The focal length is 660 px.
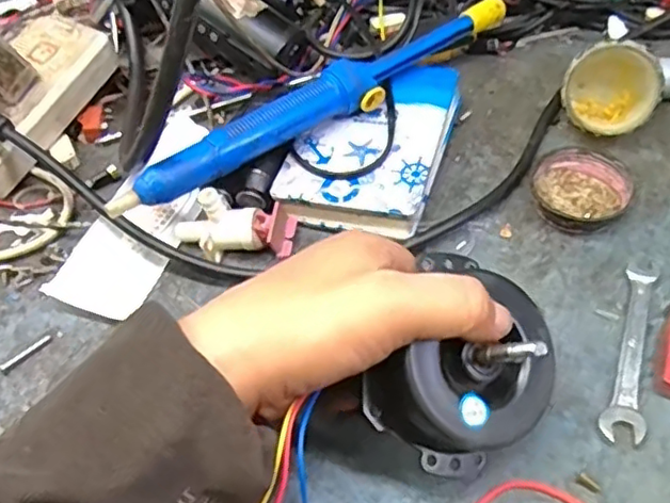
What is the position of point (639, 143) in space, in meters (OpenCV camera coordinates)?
(0.215, -0.076, 0.464)

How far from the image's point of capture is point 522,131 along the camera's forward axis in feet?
1.568

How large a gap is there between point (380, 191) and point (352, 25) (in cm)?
19.3

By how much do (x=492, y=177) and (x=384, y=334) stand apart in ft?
0.758

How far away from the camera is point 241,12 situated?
496 millimetres

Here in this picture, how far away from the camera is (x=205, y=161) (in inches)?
15.81

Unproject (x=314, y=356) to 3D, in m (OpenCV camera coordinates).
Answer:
(-0.008, 0.041, 0.255)

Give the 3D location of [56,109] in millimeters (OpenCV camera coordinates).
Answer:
(-205, -104, 485)

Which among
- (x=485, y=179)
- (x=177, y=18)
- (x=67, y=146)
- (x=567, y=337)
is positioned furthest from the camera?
(x=67, y=146)

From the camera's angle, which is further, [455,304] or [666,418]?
[666,418]

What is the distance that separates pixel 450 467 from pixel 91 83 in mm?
389

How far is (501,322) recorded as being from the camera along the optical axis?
0.285 m

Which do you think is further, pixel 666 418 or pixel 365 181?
pixel 365 181

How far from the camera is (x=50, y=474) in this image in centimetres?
22.5

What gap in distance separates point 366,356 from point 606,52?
1.018 ft

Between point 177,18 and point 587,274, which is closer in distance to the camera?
point 177,18

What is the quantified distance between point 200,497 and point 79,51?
14.80 inches

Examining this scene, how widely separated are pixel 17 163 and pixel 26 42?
10.2 cm

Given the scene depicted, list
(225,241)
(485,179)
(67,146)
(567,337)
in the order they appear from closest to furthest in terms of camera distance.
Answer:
(567,337) < (225,241) < (485,179) < (67,146)

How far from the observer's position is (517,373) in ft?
0.971

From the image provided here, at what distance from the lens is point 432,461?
0.984 feet

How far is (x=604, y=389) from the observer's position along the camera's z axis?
35.0 cm

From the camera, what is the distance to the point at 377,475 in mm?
333
